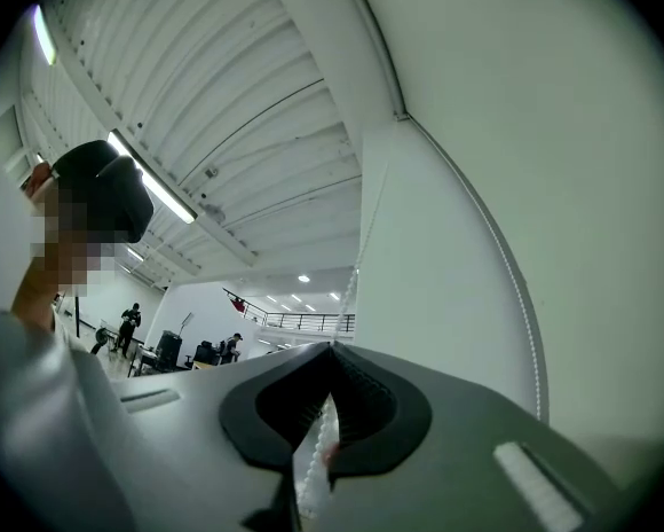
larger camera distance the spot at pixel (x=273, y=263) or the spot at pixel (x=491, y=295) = the spot at pixel (x=273, y=263)
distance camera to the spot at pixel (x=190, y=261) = 3.0 meters
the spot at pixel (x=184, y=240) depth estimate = 2.3 meters
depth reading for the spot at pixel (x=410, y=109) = 0.5 meters
